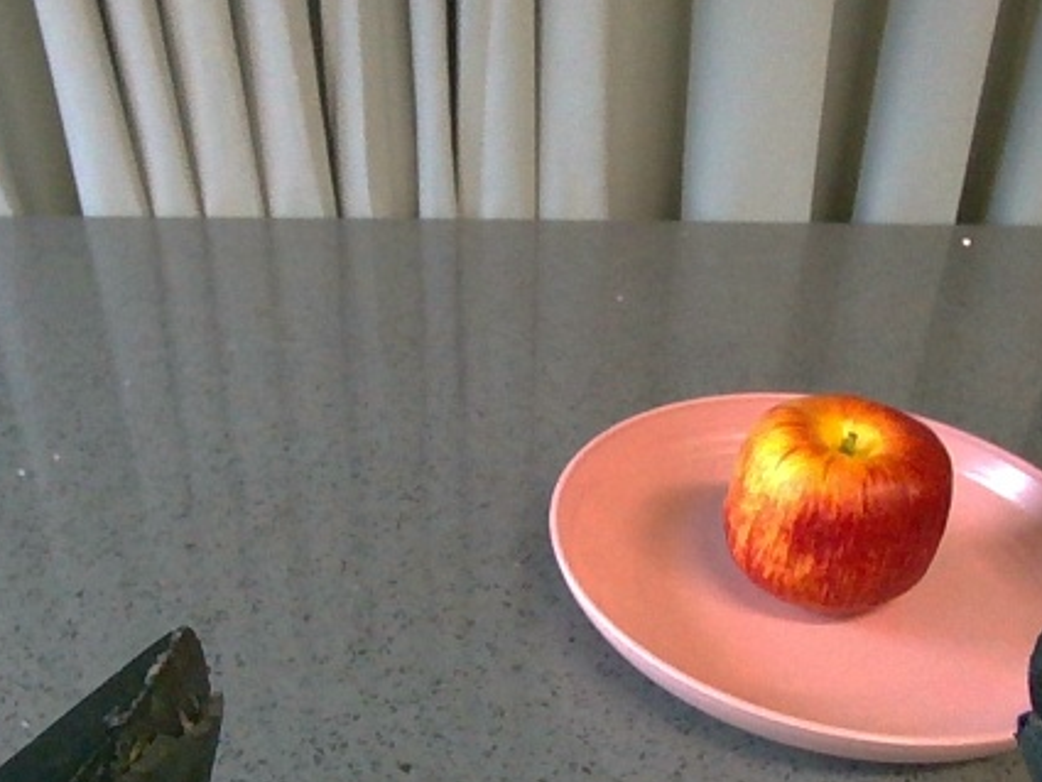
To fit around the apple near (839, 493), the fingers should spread 2.6 inches.
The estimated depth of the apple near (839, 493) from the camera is 11.6 inches.
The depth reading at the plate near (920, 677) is 11.9 inches.
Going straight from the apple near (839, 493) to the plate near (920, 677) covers 2.6 inches.
